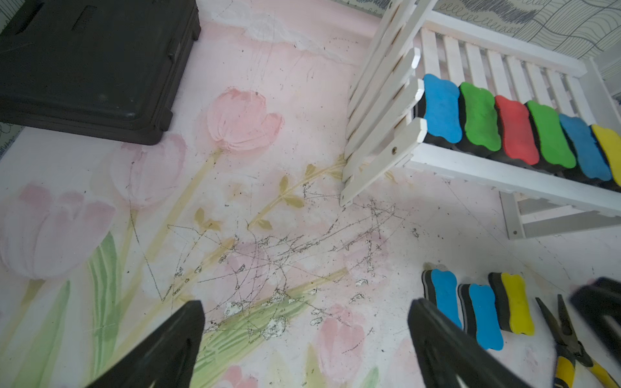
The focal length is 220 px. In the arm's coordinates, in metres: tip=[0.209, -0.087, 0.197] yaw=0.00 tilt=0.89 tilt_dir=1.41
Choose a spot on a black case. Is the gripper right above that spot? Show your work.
Black case: at (93, 58)
Where the gripper would land: (277, 297)
Error right in the image ≈ -0.223 m
Error up in the image ≈ 0.232 m
Image right, in the arm's axes = (cos(yaw), sin(yaw)) = (cos(0.00), sin(0.00)) = (1.000, 0.000)
Image up, in the arm's axes = (-sin(yaw), cos(yaw)) = (0.000, 1.000)
Move = error right × image right + error up × image up = -0.223 × (1.000, 0.000) + 0.232 × (0.000, 1.000) = (-0.223, 0.232) m
New position = tip + move = (0.209, -0.087) + (-0.223, 0.232) = (-0.014, 0.145) m
Length of the move = √((-0.223)² + 0.232²) = 0.322 m
Lined up (within 0.02 m)? 0.322 ≥ 0.02, so no
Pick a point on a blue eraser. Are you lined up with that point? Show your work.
Blue eraser: at (443, 125)
Where the gripper would land: (277, 297)
Error right in the image ≈ 0.128 m
Error up in the image ≈ 0.133 m
Image right, in the arm's axes = (cos(yaw), sin(yaw)) = (cos(0.00), sin(0.00)) = (1.000, 0.000)
Image up, in the arm's axes = (-sin(yaw), cos(yaw)) = (0.000, 1.000)
Move = error right × image right + error up × image up = 0.128 × (1.000, 0.000) + 0.133 × (0.000, 1.000) = (0.128, 0.133) m
New position = tip + move = (0.209, -0.087) + (0.128, 0.133) = (0.337, 0.046) m
Length of the move = √(0.128² + 0.133²) = 0.185 m
Lined up (within 0.02 m)? 0.185 ≥ 0.02, so no
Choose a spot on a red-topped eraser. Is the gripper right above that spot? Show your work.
Red-topped eraser: at (518, 139)
Where the gripper would land: (277, 297)
Error right in the image ≈ 0.206 m
Error up in the image ≈ 0.128 m
Image right, in the arm's axes = (cos(yaw), sin(yaw)) = (cos(0.00), sin(0.00)) = (1.000, 0.000)
Image up, in the arm's axes = (-sin(yaw), cos(yaw)) = (0.000, 1.000)
Move = error right × image right + error up × image up = 0.206 × (1.000, 0.000) + 0.128 × (0.000, 1.000) = (0.206, 0.128) m
New position = tip + move = (0.209, -0.087) + (0.206, 0.128) = (0.415, 0.041) m
Length of the move = √(0.206² + 0.128²) = 0.243 m
Lined up (within 0.02 m)? 0.243 ≥ 0.02, so no
